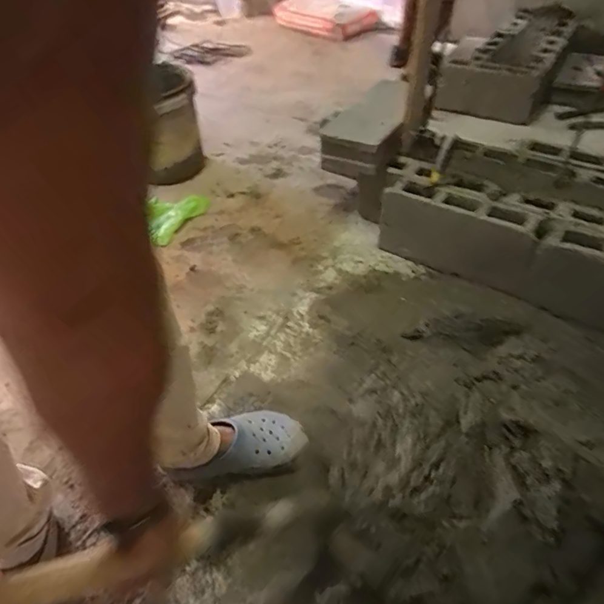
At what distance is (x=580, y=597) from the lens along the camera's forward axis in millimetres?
643

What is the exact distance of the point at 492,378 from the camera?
0.840 meters

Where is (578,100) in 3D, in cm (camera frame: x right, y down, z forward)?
(110.0, -80.3, 172.4)

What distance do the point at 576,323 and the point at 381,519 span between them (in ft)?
2.246

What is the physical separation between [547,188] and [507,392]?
2.003ft

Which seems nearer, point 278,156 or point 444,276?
point 444,276

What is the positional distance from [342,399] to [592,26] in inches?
69.15

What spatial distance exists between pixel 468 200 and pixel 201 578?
99.4 centimetres

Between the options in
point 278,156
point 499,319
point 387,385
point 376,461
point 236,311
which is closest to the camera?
point 376,461

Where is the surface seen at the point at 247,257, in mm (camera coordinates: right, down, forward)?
(-166, -135, 1312)

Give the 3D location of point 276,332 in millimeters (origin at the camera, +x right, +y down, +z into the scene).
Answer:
(-64, 76, 1096)

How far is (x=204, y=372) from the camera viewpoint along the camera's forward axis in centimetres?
102.0

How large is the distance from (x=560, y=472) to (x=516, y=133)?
1454mm

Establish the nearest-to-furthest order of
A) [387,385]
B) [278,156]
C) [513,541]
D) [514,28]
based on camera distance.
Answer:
[513,541], [387,385], [278,156], [514,28]

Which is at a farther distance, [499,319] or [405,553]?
[499,319]

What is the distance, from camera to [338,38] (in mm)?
2492

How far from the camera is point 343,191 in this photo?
4.875ft

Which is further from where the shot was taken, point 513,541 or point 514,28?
point 514,28

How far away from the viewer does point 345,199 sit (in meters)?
1.480

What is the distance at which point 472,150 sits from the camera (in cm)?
120.9

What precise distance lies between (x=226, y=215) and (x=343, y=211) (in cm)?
39.0

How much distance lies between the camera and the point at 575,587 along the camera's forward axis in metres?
0.649

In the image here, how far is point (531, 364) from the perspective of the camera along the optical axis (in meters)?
0.863
